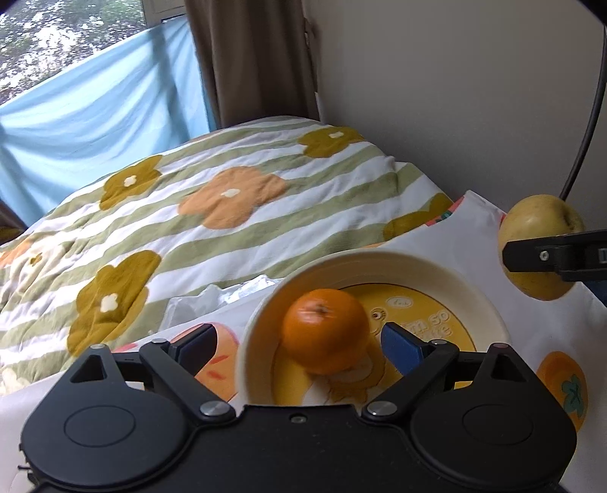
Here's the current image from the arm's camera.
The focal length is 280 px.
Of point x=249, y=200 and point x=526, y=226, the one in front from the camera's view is point x=526, y=226.
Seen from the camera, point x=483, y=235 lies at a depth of twenty-eight centimetres.
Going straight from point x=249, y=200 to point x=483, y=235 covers fifty-five centimetres.
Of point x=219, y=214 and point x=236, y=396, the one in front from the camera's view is point x=236, y=396.
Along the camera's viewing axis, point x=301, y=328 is eighteen centimetres out.
